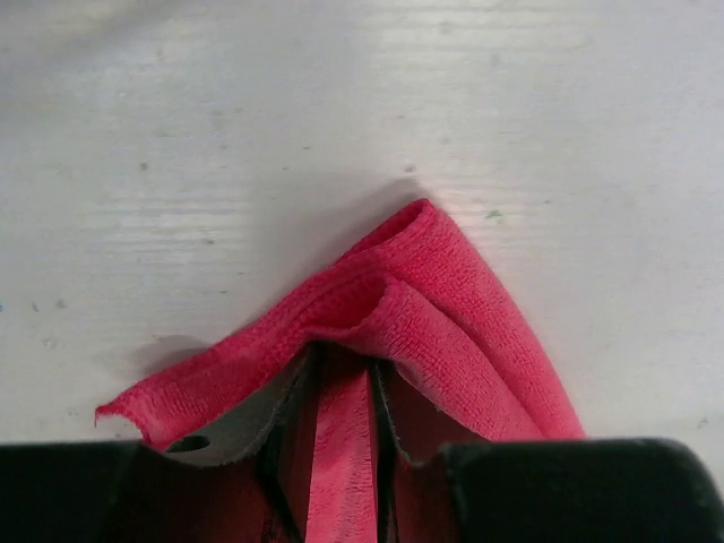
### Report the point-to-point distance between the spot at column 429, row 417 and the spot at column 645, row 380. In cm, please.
15.0cm

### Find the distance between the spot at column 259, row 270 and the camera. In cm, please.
14.2cm

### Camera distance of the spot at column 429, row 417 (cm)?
8.4cm

